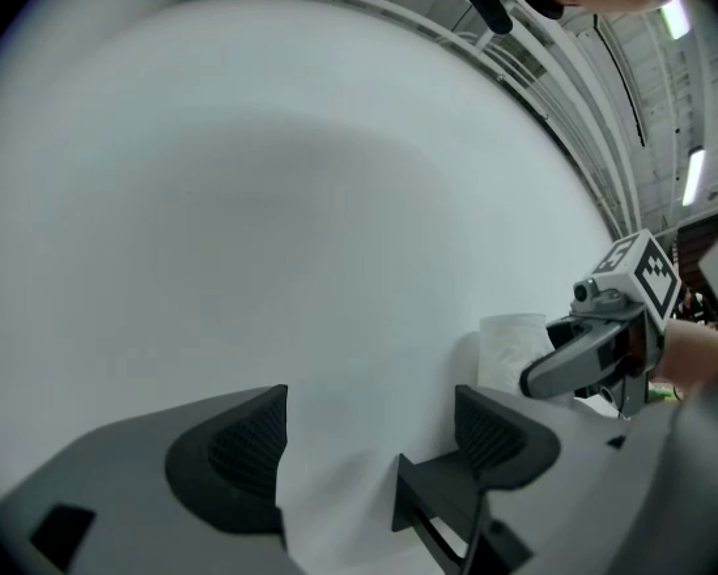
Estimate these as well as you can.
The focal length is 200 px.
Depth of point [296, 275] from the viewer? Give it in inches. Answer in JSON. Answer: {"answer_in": 5.2}
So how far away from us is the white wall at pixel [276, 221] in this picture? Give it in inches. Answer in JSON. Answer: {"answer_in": 5.4}
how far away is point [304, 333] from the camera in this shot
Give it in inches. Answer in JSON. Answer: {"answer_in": 5.0}
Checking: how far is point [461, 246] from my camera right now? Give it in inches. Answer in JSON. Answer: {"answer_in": 7.7}
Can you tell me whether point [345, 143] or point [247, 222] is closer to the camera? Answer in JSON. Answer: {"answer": "point [247, 222]"}
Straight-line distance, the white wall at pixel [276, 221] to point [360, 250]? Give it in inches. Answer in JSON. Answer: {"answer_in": 2.6}
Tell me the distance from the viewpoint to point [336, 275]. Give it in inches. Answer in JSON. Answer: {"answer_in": 5.6}
